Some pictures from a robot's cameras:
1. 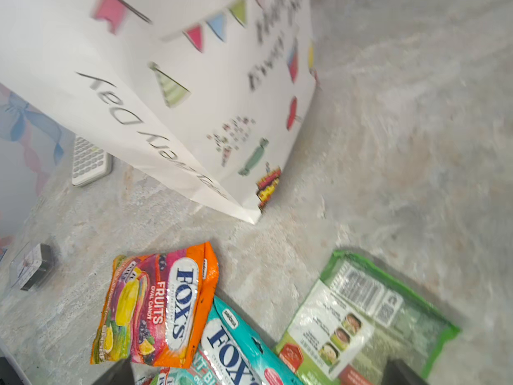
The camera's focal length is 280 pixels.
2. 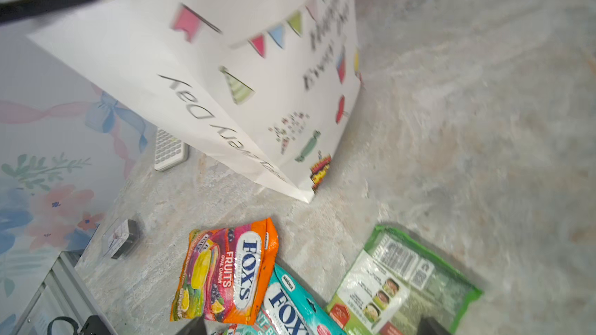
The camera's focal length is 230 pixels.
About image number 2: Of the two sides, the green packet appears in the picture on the right.
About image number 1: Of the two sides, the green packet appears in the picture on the right.
